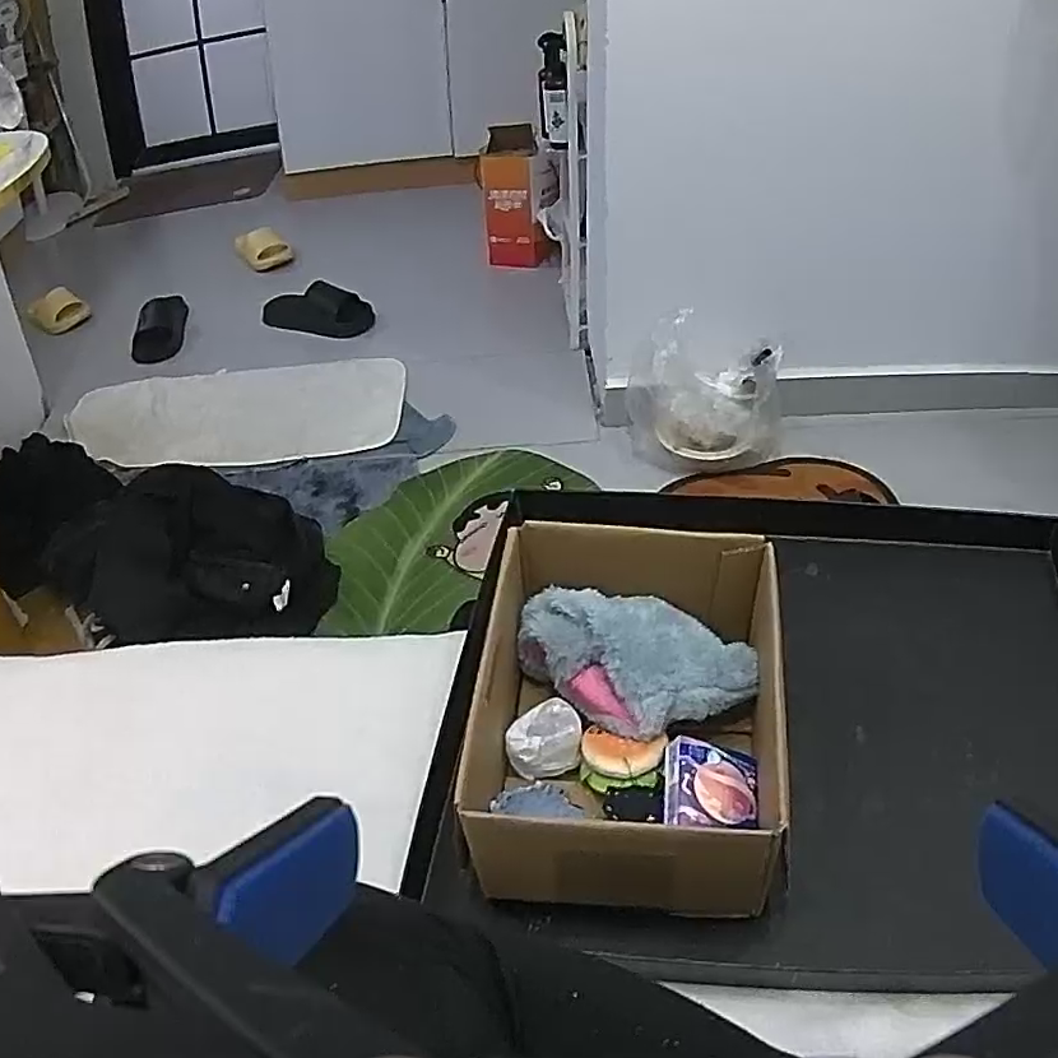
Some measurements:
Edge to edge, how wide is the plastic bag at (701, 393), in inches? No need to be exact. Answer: ~9 in
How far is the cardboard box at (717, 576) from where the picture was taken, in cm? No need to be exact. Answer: ~55 cm
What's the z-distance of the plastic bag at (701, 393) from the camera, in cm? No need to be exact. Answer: ~141 cm
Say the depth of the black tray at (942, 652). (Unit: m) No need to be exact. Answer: ~0.60 m
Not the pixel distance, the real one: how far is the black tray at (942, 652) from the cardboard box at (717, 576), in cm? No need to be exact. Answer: ~17 cm
